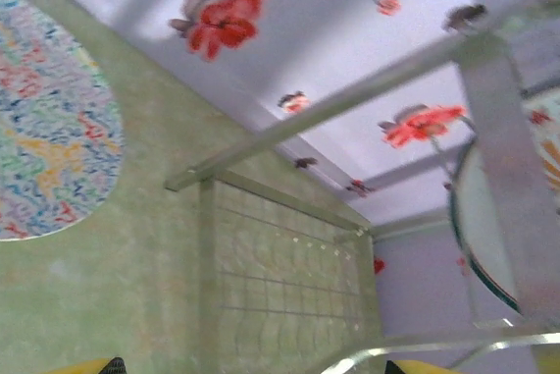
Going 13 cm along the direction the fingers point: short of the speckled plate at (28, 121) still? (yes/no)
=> yes
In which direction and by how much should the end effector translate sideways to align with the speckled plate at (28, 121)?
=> Estimate: 21.7 cm left.
